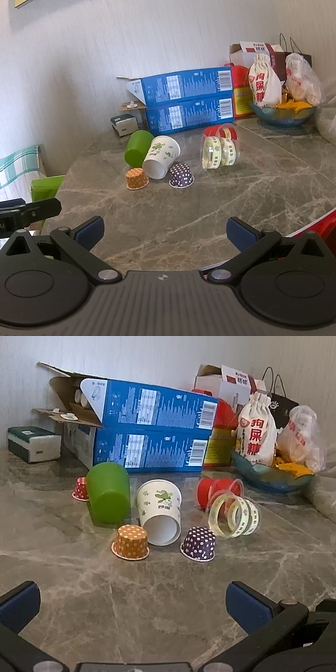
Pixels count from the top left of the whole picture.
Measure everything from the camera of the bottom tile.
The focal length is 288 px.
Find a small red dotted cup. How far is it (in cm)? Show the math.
Position in the image: (80, 488)
Endpoints: (77, 478), (80, 501)
Size in the image = √((80 − 77)² + (501 − 478)²) = 23 px
Actual size ≈ 4.1 cm
Distance = focal length × actual size / size in the image = 288 × 4.1 / 23 = 51.3 cm
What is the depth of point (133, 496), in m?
0.534
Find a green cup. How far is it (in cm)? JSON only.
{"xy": [108, 495], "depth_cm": 40.6}
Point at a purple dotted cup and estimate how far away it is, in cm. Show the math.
Position in the image: (199, 544)
Endpoints: (196, 562), (199, 526)
Size in the image = √((199 − 196)² + (562 − 526)²) = 36 px
Actual size ≈ 4.9 cm
Distance = focal length × actual size / size in the image = 288 × 4.9 / 36 = 39.2 cm
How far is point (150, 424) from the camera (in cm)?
61.1
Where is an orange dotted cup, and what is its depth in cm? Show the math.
Position in the image: (131, 542)
Endpoints: (112, 542), (148, 542)
Size in the image = 148 − 112 = 36 px
Actual size ≈ 4.4 cm
Distance = focal length × actual size / size in the image = 288 × 4.4 / 36 = 35.2 cm
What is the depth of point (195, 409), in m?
0.649
